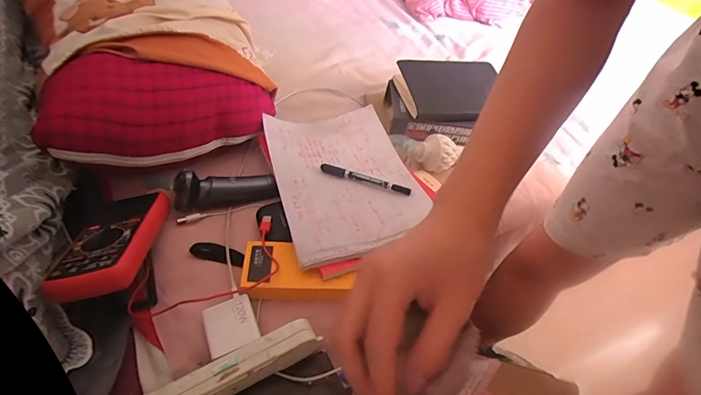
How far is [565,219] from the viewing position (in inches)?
20.50

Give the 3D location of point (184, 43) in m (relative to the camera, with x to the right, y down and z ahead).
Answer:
(-0.239, -0.221, 0.563)

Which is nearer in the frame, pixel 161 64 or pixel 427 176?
pixel 161 64

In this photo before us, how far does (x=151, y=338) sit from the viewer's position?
0.469 meters

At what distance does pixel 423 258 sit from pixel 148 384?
0.383m

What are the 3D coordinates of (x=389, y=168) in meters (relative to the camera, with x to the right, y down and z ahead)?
(0.062, -0.046, 0.628)

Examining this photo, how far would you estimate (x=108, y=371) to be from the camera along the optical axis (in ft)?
1.372

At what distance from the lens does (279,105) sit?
755 mm

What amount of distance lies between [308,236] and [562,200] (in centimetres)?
34.8

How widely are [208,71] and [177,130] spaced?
0.336 ft

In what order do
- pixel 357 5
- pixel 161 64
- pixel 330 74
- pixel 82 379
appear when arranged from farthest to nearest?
1. pixel 357 5
2. pixel 330 74
3. pixel 161 64
4. pixel 82 379

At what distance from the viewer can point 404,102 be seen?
0.731m

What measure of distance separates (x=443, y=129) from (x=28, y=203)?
24.18 inches

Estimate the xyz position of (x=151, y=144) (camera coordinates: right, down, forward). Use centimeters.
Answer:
(-26.4, -7.0, 51.7)

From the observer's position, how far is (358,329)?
0.237 meters

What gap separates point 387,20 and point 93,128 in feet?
2.602

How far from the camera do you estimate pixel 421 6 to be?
41.33 inches

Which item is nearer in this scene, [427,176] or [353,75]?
[427,176]

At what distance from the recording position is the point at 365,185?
0.593m

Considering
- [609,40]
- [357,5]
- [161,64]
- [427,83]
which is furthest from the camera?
[357,5]

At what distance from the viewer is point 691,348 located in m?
0.433

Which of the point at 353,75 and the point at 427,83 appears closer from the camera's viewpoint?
the point at 427,83

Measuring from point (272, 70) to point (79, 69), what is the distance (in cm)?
40.1
